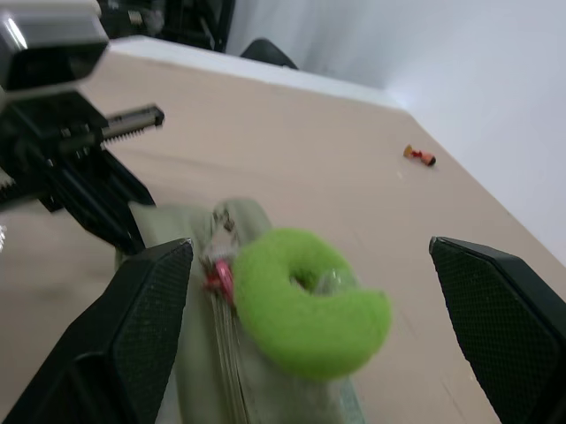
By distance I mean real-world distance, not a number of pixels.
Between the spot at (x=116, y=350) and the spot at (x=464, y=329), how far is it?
roughly 7.8 cm

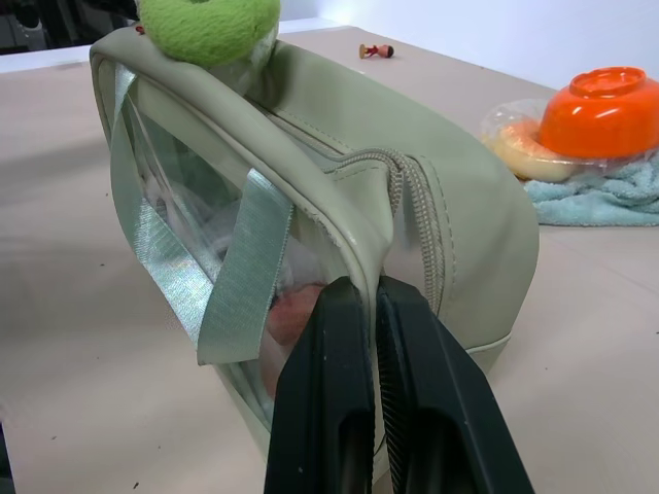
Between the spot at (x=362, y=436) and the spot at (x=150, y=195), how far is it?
roughly 17.9 cm

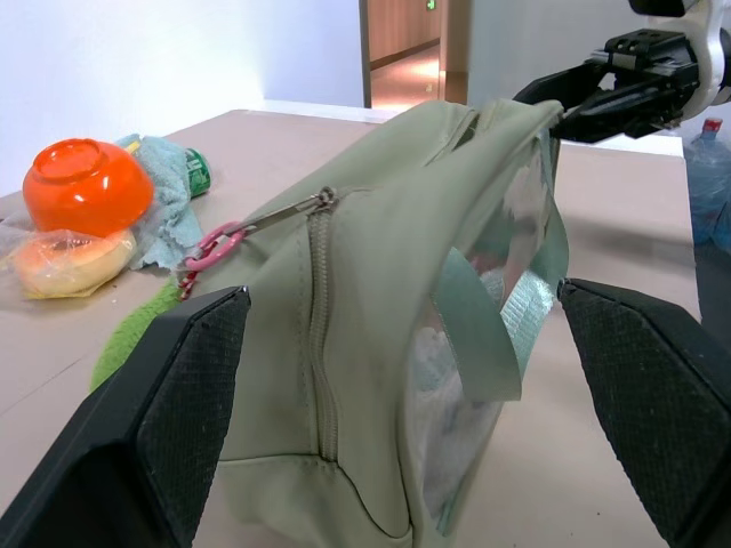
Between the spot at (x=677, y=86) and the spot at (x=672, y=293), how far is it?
roughly 15.4 cm

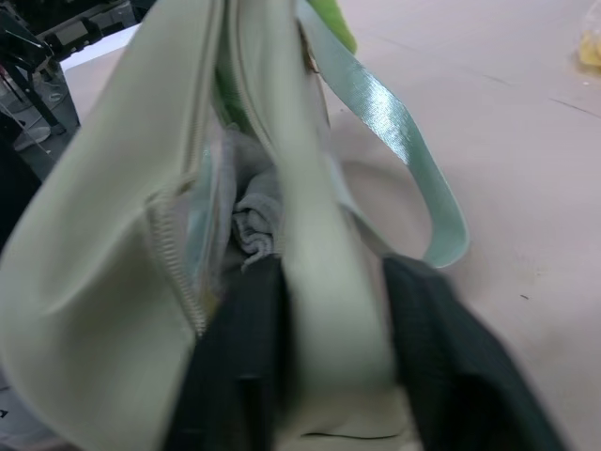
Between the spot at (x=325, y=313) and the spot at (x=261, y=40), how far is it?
roughly 9.9 cm

